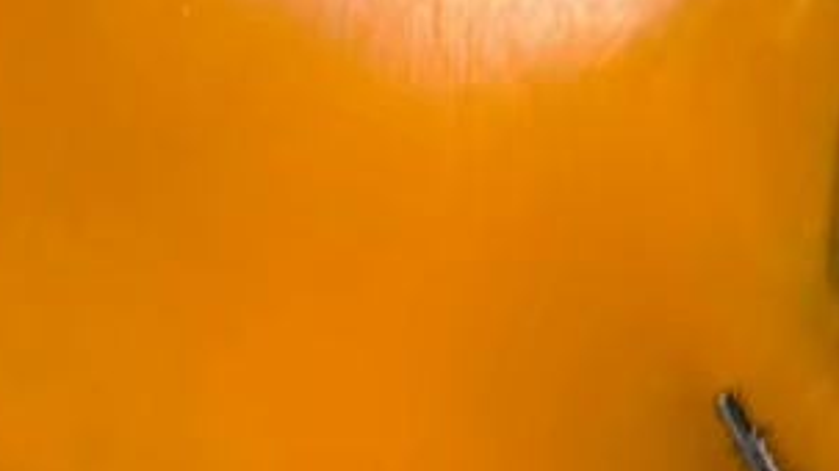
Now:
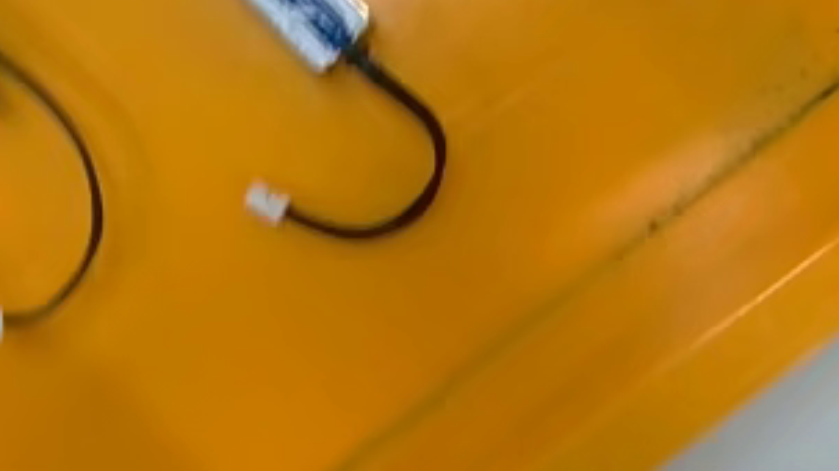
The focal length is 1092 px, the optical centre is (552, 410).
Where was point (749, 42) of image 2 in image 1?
out of view
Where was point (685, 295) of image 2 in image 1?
out of view
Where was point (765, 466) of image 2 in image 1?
out of view
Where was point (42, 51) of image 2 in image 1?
out of view
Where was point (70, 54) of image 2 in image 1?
out of view
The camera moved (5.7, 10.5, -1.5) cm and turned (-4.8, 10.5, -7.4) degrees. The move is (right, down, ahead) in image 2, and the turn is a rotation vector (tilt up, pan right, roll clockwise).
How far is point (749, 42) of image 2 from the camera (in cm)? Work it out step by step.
Same point in image 1: out of view, so can't triangulate
Depth by eye ≈ 23.8 cm
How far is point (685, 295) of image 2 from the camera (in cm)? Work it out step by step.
Same point in image 1: out of view, so can't triangulate
Depth by eye ≈ 21.0 cm
